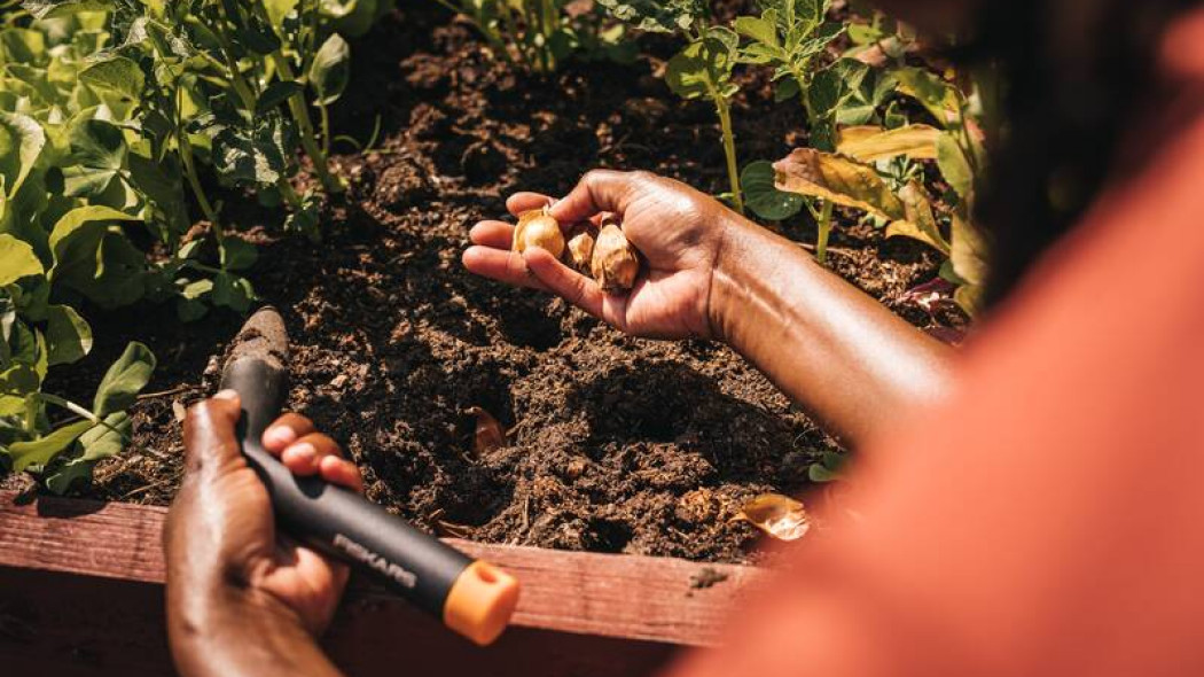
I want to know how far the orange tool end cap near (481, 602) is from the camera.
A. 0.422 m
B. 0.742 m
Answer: B
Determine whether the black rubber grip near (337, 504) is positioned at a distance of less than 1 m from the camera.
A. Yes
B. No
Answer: A
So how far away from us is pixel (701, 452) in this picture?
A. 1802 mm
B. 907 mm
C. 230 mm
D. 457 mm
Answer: B
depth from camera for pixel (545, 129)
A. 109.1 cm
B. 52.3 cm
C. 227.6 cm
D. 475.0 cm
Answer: A
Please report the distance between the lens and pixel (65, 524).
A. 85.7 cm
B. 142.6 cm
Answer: A
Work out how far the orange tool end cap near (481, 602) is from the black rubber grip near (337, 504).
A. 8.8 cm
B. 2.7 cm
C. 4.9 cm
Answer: A
